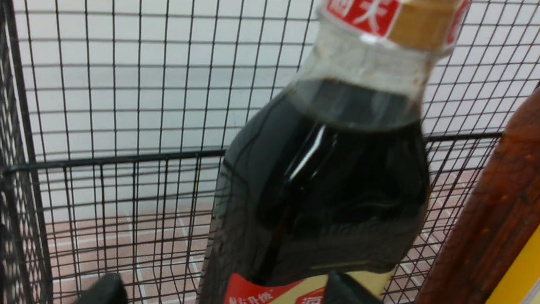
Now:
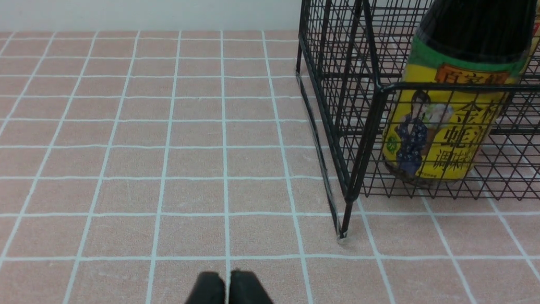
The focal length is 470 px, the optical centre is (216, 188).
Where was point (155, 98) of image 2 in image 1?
out of view
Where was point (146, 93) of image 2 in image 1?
out of view
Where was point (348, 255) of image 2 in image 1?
out of view
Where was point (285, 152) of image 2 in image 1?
out of view
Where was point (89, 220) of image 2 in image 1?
out of view
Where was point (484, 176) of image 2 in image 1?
out of view
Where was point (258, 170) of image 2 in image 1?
out of view
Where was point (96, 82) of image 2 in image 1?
out of view
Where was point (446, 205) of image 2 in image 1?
out of view
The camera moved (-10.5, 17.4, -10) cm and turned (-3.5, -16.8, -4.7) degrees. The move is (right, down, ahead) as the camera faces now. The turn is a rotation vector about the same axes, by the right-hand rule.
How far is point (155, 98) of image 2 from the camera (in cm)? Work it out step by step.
Match in image 1: out of view, so can't triangulate
Depth by eye ≈ 46.8 cm
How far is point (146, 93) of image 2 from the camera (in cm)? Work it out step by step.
Match in image 1: out of view, so can't triangulate
Depth by eye ≈ 47.4 cm
